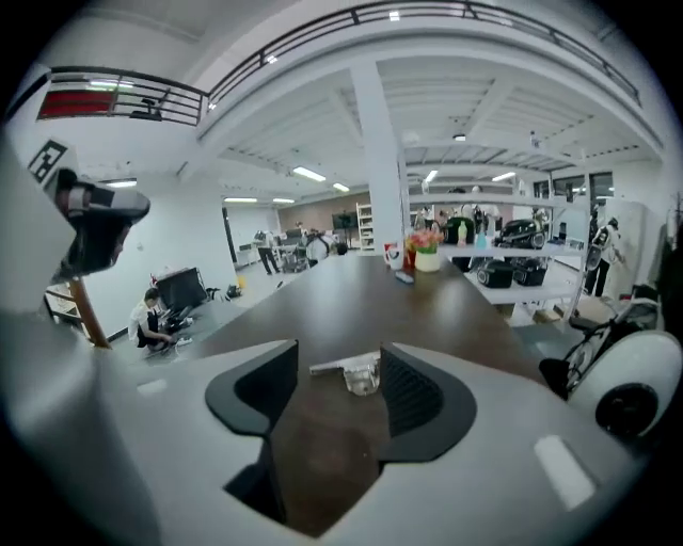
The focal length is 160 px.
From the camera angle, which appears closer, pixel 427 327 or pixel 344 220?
pixel 427 327

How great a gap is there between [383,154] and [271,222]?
500.3cm

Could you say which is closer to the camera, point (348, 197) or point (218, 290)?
point (218, 290)

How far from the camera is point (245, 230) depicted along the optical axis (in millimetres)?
4883

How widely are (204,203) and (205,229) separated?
568 mm

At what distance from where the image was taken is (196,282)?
2219 millimetres

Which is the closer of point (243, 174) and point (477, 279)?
point (477, 279)

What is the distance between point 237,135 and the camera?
137.0cm

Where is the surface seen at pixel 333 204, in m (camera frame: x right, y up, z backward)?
(-0.277, 2.145, -4.973)

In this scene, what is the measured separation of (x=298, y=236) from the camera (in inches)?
178.49

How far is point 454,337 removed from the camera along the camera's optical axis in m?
0.295

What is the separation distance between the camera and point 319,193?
15.864ft

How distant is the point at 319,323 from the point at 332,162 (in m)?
3.954

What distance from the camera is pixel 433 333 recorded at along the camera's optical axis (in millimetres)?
323

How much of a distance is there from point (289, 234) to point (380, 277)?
177.55 inches

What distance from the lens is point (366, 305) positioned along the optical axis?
0.487 metres

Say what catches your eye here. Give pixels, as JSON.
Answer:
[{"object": "clip", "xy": [358, 373]}]

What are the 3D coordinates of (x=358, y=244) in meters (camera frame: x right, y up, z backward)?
(0.571, 0.931, -5.711)
